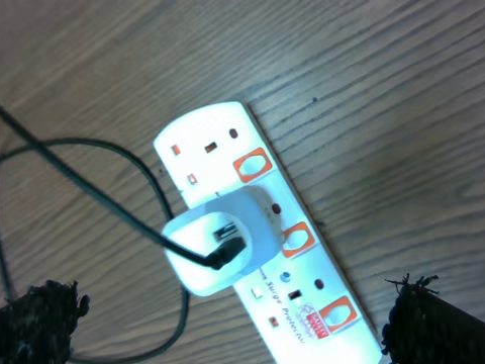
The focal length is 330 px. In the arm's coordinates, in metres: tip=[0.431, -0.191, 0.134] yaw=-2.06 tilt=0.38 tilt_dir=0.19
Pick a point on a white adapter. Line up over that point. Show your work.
White adapter: at (230, 217)
Where the gripper would land: (278, 219)
Gap right in the image: about -0.023 m
Gap up in the image: about 0.003 m
Image right, in the arm's axes = (cos(yaw), sin(yaw)) = (cos(-2.06), sin(-2.06)) = (-0.470, -0.883)
Image up, in the arm's axes = (-sin(yaw), cos(yaw)) = (0.883, -0.470)
Move = gap right * image right + gap up * image up = -0.023 * (-0.470, -0.883) + 0.003 * (0.883, -0.470) = (0.013, 0.019) m
Target = tip + move = (0.431, -0.191) + (0.013, 0.019) = (0.444, -0.172) m
Length of the move = sqrt(0.013^2 + 0.019^2) = 0.023 m
Already lined up (within 0.02 m)? 0.023 >= 0.02, so no
